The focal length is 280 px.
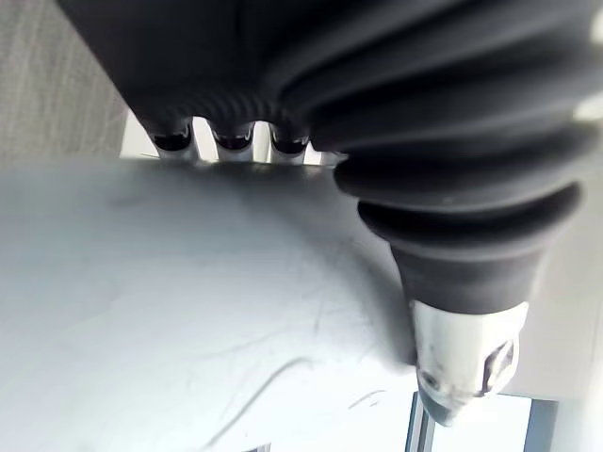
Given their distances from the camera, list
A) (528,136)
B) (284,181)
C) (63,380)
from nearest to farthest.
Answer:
(528,136), (63,380), (284,181)

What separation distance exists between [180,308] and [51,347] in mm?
29

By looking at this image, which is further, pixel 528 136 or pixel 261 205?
pixel 261 205

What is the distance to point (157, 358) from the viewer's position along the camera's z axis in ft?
0.234

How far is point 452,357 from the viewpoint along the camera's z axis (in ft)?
0.260

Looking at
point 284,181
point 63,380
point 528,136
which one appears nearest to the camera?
point 528,136

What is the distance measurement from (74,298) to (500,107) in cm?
9.6

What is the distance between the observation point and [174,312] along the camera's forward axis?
2.95 inches

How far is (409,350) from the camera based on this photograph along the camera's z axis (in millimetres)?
95

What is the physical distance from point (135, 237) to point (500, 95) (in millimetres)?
85

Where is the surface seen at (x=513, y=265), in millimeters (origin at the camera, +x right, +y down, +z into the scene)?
(43, 6, 60)

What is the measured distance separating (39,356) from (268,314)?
0.176 ft

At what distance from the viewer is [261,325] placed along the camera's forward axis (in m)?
0.080

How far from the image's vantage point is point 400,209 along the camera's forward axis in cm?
6.3

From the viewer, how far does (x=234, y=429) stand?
0.073 metres

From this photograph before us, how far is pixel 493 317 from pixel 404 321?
0.031 meters

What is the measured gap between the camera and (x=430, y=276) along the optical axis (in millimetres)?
67

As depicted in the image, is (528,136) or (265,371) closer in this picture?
(528,136)

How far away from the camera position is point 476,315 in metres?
0.069

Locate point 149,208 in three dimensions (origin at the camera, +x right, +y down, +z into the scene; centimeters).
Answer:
(-4.4, -0.7, 7.9)

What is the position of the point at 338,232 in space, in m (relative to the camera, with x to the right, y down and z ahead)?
(0.010, -0.001, 0.094)

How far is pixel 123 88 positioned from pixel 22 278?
0.172 ft
